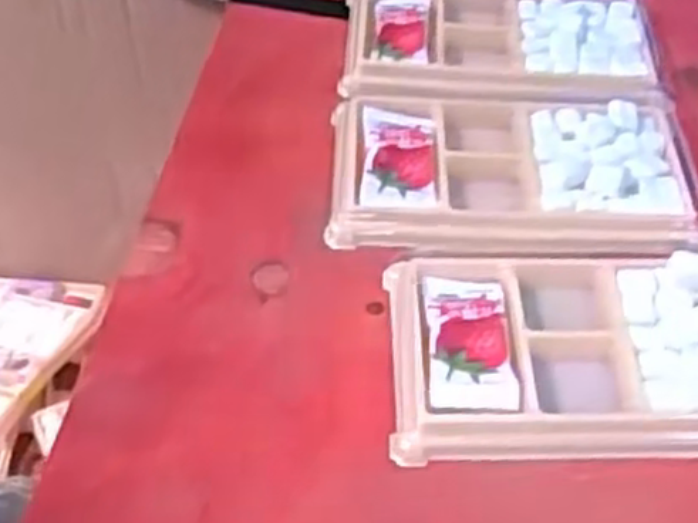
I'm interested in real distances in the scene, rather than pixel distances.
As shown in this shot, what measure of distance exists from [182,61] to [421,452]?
44.5 cm

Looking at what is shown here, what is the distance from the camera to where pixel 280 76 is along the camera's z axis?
0.443m

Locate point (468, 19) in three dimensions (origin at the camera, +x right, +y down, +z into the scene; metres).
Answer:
(0.055, -0.112, 0.474)

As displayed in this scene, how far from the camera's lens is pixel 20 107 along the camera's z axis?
0.752 m

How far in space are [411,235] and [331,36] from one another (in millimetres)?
144

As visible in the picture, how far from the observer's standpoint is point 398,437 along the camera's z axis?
0.994ft

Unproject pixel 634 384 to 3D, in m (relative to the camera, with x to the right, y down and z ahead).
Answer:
(0.089, 0.038, 0.315)

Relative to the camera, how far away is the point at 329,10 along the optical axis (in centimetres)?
48.7

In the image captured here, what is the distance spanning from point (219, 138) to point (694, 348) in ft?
0.650

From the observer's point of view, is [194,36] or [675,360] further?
[194,36]

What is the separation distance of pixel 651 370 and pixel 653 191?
0.090 m

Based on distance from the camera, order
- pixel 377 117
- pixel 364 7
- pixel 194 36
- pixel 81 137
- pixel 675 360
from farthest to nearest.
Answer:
pixel 81 137, pixel 194 36, pixel 364 7, pixel 377 117, pixel 675 360

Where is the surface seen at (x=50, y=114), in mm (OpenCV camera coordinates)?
(-210, -104, 751)

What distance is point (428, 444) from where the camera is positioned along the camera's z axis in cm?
30.1

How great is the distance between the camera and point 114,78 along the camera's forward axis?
71.4 cm

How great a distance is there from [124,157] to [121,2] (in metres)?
0.136

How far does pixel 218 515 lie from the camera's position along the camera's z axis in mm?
290

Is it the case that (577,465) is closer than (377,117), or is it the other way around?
(577,465)

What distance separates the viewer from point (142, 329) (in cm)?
34.0

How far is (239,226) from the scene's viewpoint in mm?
377

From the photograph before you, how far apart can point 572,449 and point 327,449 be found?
7.3 centimetres

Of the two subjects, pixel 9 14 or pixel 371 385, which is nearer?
pixel 371 385

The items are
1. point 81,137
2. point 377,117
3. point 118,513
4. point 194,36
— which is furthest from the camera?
point 81,137
